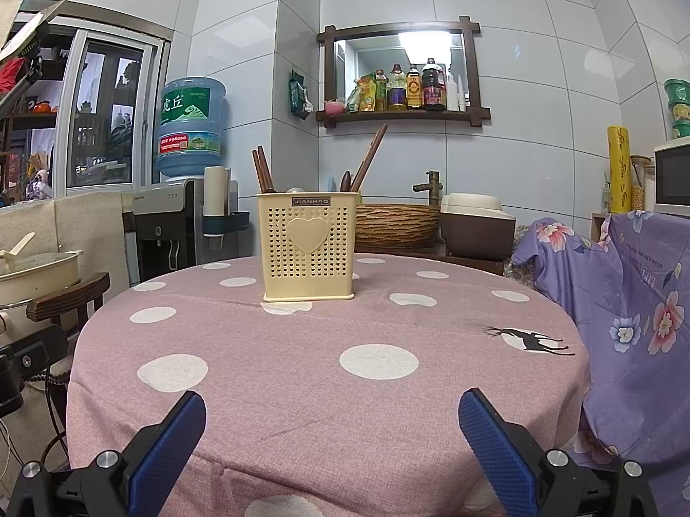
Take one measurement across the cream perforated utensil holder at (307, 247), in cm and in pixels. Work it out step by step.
Physical span ~ 12.9 cm
Opposite edges: (262, 248), (353, 245)
Span in the image = sqrt((353 - 262)**2 + (248 - 245)**2) = 91 px
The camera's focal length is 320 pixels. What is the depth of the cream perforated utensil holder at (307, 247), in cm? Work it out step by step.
Distance from the camera = focal length * physical span / span in the image = 320 * 12.9 / 91 = 45.4 cm
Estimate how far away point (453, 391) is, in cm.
22.8
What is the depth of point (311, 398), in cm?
22.6
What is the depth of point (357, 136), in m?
1.29
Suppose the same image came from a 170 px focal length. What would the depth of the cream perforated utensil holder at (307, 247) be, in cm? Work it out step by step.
Distance from the camera = focal length * physical span / span in the image = 170 * 12.9 / 91 = 24.1 cm
